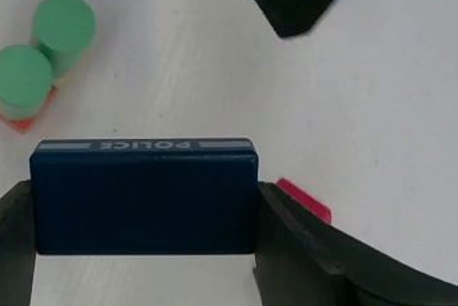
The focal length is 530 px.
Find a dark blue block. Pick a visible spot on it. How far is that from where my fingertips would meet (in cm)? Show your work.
Where the fingertips would meet: at (151, 182), depth ≈ 14.9 cm
Dark blue block: at (144, 195), depth ≈ 13.4 cm
Ahead = object depth - fingertip depth = 13.4 - 14.9 = -1.5 cm
Right of the fingertips ≈ -0.1 cm
Down from the fingertips ≈ 0.2 cm
Distance = √(ahead² + right² + down²) = √((-1.5)² + (-0.1)² + 0.2²) = 1.5 cm
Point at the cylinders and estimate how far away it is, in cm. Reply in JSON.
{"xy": [47, 48], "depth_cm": 24.6}
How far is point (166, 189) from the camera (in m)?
0.13
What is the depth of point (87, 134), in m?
0.33
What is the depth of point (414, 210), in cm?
39.4
